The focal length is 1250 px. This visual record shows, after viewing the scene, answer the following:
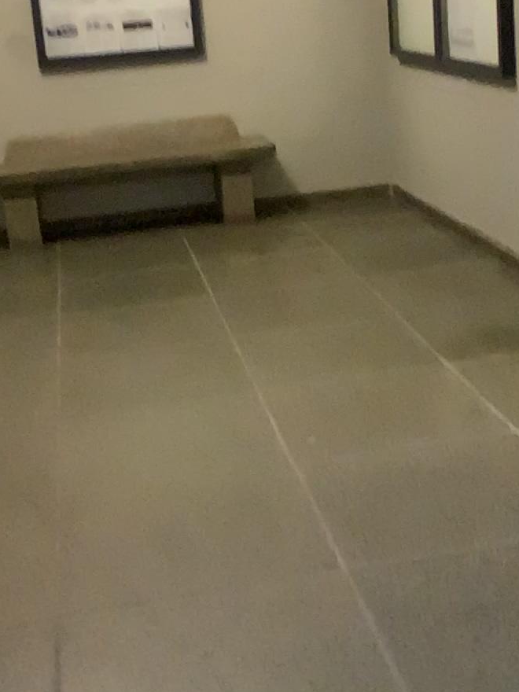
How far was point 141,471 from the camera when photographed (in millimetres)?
3676

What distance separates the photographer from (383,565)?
3007mm

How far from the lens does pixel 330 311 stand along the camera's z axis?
4.99m

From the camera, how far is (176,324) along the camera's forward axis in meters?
5.02

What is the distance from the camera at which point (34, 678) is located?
2.70 metres

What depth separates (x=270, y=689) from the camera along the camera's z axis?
2.58 m
